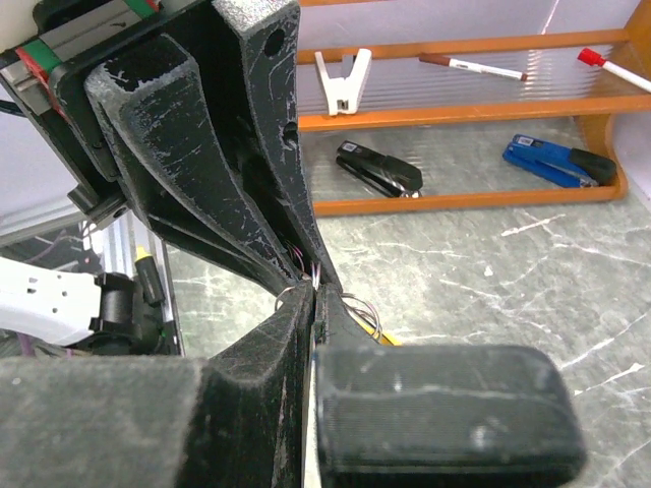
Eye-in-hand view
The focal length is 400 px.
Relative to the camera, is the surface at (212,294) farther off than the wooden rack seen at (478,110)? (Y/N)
Y.
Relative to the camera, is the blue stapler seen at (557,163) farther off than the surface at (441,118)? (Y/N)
Y.
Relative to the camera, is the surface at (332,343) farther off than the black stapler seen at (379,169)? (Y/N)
N.
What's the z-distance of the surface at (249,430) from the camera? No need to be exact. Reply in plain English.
The surface at (249,430) lies at roughly 2 in from the camera.
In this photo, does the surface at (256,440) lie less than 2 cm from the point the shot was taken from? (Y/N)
N.
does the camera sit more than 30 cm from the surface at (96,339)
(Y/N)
Y.
